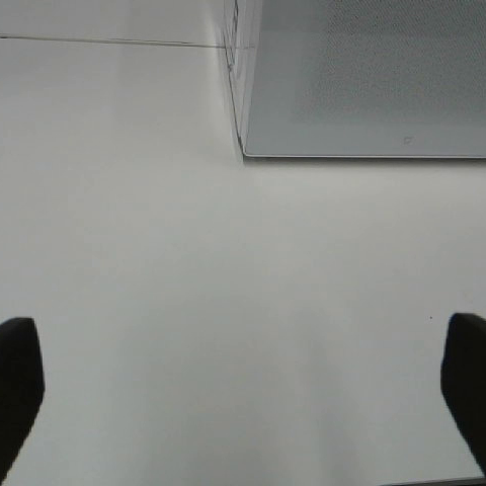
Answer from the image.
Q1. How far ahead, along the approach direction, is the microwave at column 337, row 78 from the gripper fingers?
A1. Approximately 0.353 meters.

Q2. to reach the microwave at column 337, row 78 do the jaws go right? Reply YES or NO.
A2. YES.

